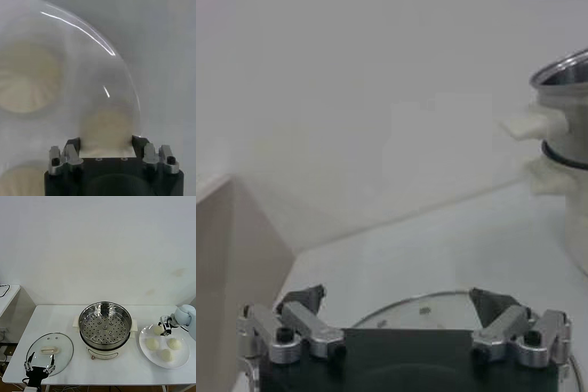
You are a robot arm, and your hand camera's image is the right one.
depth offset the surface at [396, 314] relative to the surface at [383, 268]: -0.120 meters.
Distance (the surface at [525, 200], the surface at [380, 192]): 0.264 meters.
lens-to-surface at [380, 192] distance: 0.727 meters.
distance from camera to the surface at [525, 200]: 0.631 meters.
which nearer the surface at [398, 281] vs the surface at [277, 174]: The surface at [398, 281].
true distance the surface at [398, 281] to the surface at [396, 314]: 0.074 meters.
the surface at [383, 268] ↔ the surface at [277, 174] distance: 0.288 meters.
